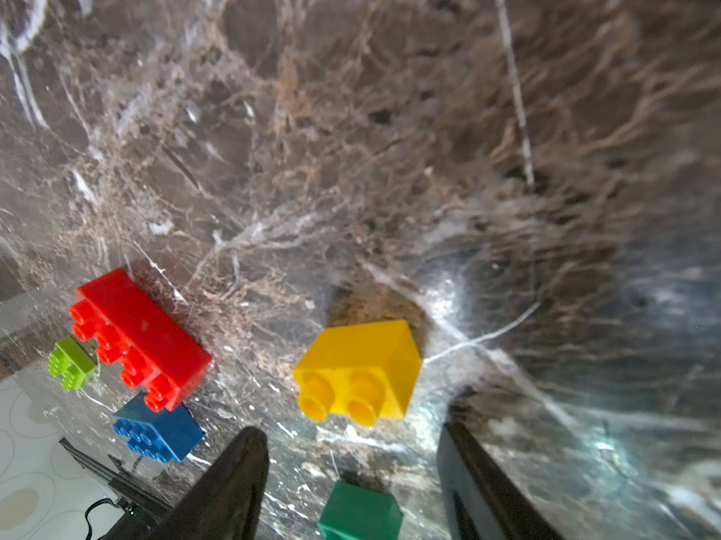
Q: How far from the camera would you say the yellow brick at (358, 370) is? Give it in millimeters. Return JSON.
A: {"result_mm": 81}
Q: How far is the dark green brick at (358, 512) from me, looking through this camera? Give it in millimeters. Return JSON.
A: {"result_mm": 135}
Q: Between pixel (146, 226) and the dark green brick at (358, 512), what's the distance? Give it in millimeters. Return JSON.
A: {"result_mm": 147}
